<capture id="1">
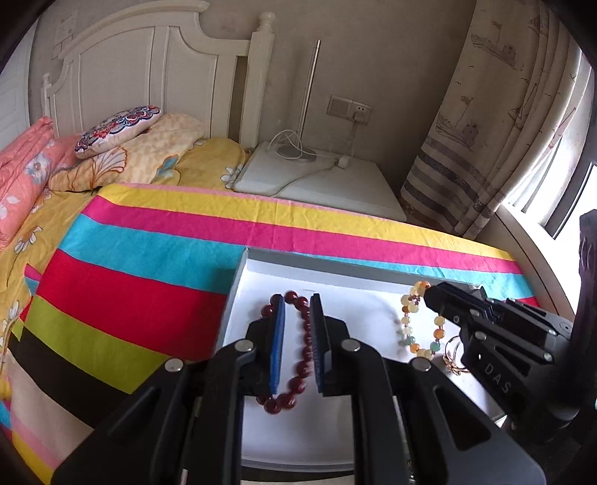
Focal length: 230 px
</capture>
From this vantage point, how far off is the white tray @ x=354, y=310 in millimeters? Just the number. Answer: 209
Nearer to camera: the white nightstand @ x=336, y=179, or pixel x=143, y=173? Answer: pixel x=143, y=173
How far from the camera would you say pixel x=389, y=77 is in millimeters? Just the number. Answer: 683
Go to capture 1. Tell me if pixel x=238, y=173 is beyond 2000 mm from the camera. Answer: No.
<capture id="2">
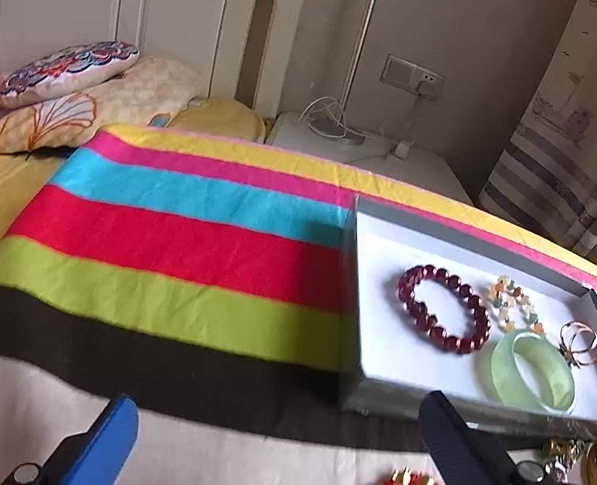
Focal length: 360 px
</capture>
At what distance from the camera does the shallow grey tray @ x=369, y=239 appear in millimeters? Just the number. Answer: 294
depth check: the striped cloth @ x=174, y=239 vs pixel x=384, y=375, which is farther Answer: striped cloth @ x=174, y=239
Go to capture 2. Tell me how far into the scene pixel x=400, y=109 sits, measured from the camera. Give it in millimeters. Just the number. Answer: 1006
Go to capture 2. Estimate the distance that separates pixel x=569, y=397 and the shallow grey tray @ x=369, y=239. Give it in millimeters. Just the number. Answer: 201
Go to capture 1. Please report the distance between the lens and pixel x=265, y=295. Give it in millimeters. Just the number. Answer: 202
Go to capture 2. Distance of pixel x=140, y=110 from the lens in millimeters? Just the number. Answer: 689
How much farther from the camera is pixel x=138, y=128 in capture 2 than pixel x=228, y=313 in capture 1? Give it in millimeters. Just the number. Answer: 218
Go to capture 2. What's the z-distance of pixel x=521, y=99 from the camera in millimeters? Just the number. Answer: 925
